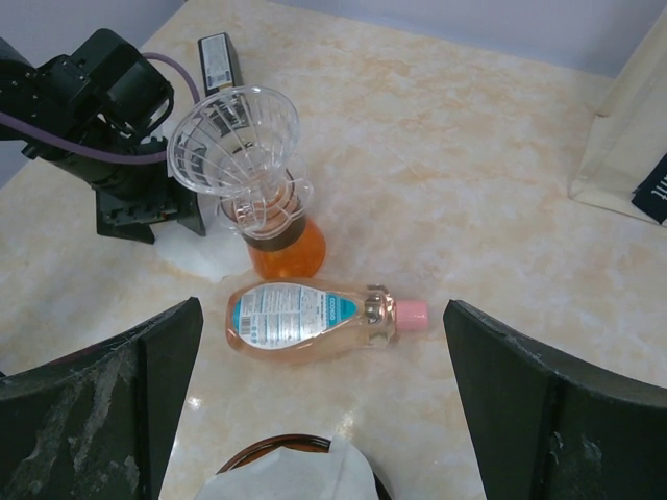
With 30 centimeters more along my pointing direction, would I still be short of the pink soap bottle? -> no
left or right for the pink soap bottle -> left
